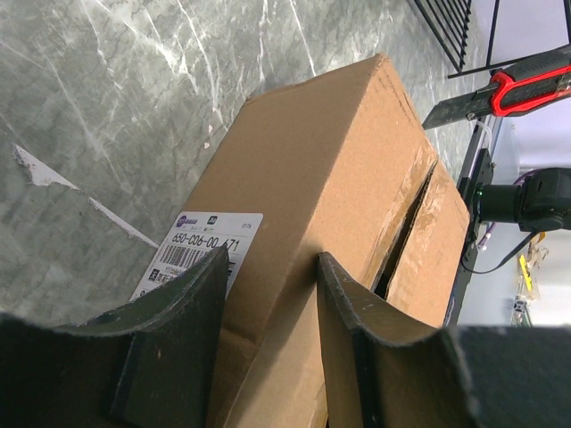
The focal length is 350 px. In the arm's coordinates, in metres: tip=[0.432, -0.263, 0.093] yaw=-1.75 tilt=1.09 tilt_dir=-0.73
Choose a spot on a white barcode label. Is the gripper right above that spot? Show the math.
White barcode label: pixel (197, 232)
Going straight down, the gripper lands at: (270, 257)
Error right in the picture: about -0.004 m
Error up in the picture: about 0.008 m
Picture right, in the arm's axes = (cos(yaw), sin(yaw)) = (cos(-1.75), sin(-1.75)) = (-0.178, -0.984)
Picture up, in the arm's axes = (-sin(yaw), cos(yaw)) = (0.984, -0.178)
Move = error right * picture right + error up * picture up = -0.004 * (-0.178, -0.984) + 0.008 * (0.984, -0.178) = (0.009, 0.003) m
Target = tip + move = (0.432, -0.263) + (0.009, 0.003) = (0.441, -0.260) m
Length of the move = sqrt(0.009^2 + 0.003^2) = 0.009 m
Lined up (within 0.02 m)? 0.009 < 0.02, so yes
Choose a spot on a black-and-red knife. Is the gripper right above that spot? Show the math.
Black-and-red knife: pixel (532, 84)
Going straight down, the gripper lands at: (270, 257)
Error right in the picture: about 0.144 m
Error up in the picture: about 0.094 m
Picture right, in the arm's axes = (cos(yaw), sin(yaw)) = (cos(-1.75), sin(-1.75)) = (-0.178, -0.984)
Picture up, in the arm's axes = (-sin(yaw), cos(yaw)) = (0.984, -0.178)
Move = error right * picture right + error up * picture up = 0.144 * (-0.178, -0.984) + 0.094 * (0.984, -0.178) = (0.067, -0.158) m
Target = tip + move = (0.432, -0.263) + (0.067, -0.158) = (0.499, -0.421) m
Length of the move = sqrt(0.067^2 + (-0.158)^2) = 0.172 m
Lined up (within 0.02 m)? 0.172 >= 0.02, so no
